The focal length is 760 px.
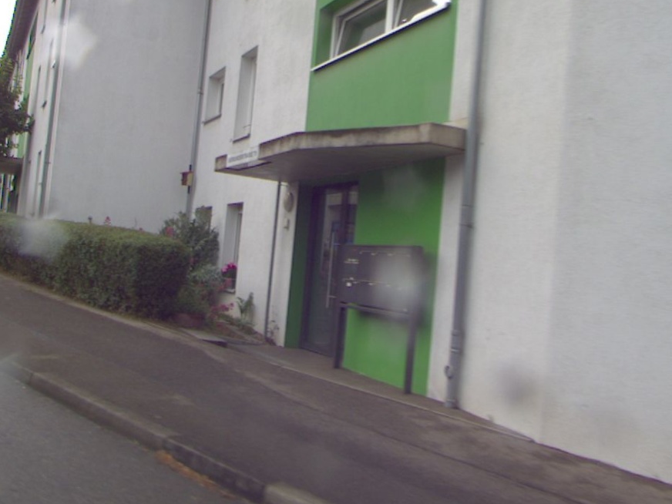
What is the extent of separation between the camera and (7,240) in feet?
46.2

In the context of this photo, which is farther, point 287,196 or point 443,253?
point 287,196

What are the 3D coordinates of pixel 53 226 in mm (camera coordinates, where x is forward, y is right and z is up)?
(12737, -4862, 426)

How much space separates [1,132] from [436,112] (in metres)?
16.8

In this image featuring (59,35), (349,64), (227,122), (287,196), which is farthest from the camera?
(59,35)

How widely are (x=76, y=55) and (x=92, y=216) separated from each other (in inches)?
130

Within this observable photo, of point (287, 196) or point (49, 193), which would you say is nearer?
point (287, 196)

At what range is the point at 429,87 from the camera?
8496 millimetres

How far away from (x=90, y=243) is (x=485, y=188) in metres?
6.39

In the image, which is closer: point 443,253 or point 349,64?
point 443,253

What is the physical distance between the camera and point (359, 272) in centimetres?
905

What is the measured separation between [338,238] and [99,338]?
13.4ft

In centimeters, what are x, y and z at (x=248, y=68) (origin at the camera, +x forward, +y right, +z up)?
(1444, -168, 338)

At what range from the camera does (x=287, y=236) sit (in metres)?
11.7

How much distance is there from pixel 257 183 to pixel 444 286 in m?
5.92

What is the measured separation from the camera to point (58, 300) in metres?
11.7

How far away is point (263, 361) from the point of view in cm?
924

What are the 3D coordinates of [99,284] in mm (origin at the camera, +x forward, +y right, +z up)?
(11143, -3529, -474)

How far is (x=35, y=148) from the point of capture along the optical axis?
20.2 metres

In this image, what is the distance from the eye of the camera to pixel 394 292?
8302 mm

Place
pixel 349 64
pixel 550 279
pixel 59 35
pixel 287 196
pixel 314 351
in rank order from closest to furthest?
pixel 550 279 → pixel 349 64 → pixel 314 351 → pixel 287 196 → pixel 59 35

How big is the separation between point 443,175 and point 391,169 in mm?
996

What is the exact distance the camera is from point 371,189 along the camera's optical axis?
9.43m
